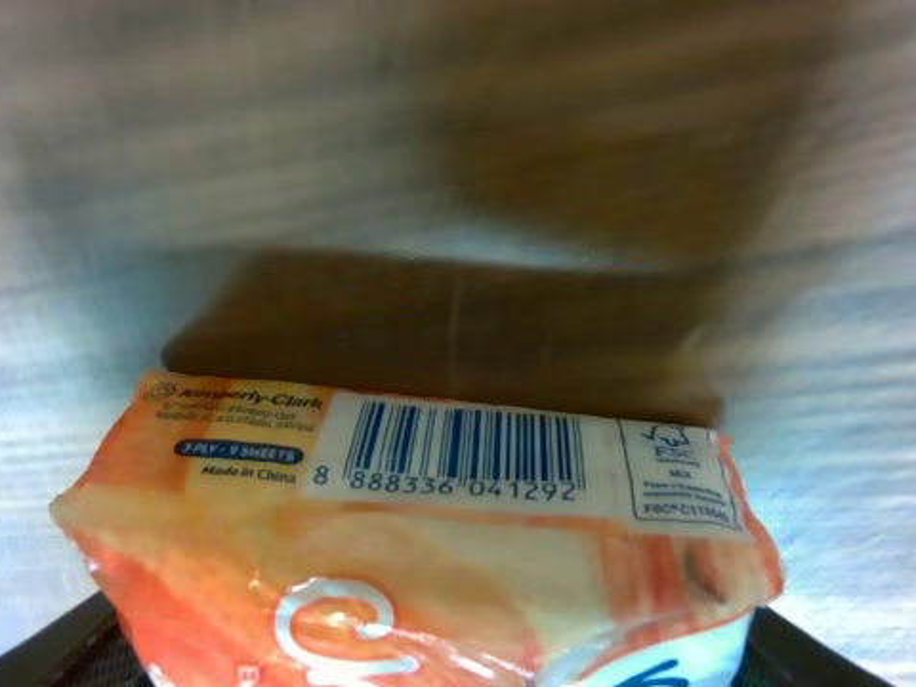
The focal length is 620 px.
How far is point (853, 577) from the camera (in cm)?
9.9
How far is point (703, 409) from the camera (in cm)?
7.8
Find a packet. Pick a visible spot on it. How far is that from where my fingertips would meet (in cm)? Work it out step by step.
Where the fingertips would meet: at (422, 568), depth ≈ 9.5 cm
Packet: at (338, 537), depth ≈ 5.9 cm
Forward = object depth - fingertip depth = 5.9 - 9.5 = -3.6 cm
Right of the fingertips ≈ -0.8 cm
Down from the fingertips ≈ -1.6 cm
Total distance = √(forward² + right² + down²) = √((-3.6)² + (-0.8)² + (-1.6)²) = 4.0 cm
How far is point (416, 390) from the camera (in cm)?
8.4
